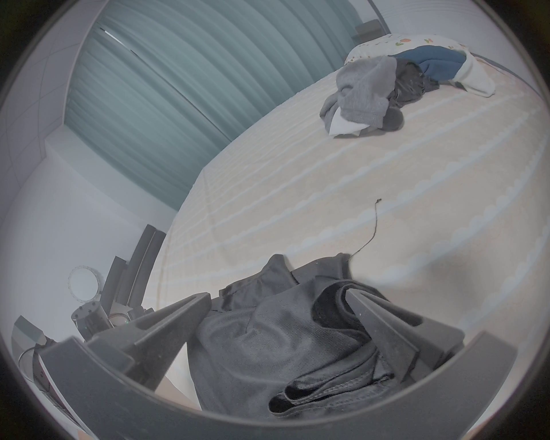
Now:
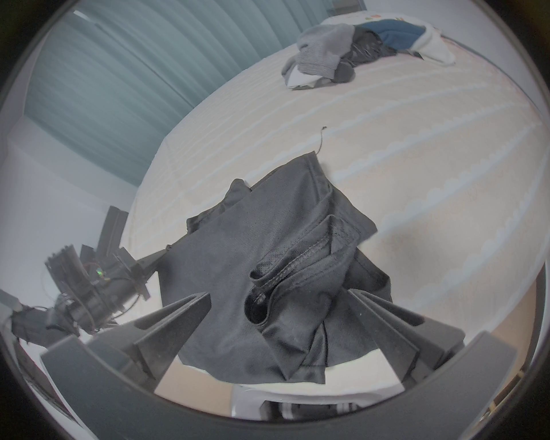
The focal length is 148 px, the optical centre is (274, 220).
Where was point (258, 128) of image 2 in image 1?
[299, 186]
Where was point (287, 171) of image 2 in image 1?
[337, 265]
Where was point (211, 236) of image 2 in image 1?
[246, 316]
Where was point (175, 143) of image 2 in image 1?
[212, 179]
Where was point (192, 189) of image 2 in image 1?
[226, 244]
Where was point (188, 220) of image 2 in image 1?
[221, 291]
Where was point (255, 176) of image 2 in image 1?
[297, 254]
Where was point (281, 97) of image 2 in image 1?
[323, 146]
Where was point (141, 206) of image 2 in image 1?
[175, 239]
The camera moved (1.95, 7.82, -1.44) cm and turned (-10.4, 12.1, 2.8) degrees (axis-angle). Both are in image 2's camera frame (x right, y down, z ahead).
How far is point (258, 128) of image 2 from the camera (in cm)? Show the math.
In image 1: (299, 186)
Lens distortion: too large to triangulate
Depth by eye ≈ 28.6 cm
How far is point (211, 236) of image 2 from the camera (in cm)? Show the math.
In image 1: (246, 316)
Lens distortion: too large to triangulate
Depth by eye ≈ 20.6 cm
